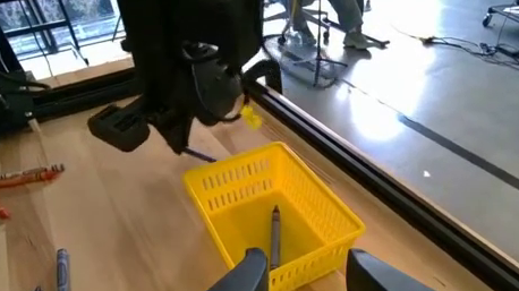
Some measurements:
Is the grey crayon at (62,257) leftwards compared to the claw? Yes.
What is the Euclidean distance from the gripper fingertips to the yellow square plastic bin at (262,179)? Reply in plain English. About 0.299 m.
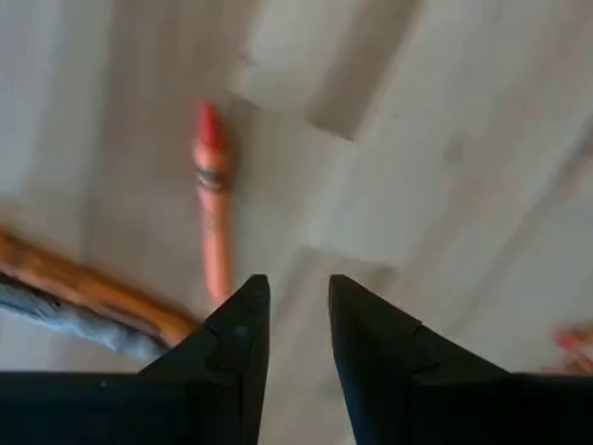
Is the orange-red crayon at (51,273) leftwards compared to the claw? Yes.
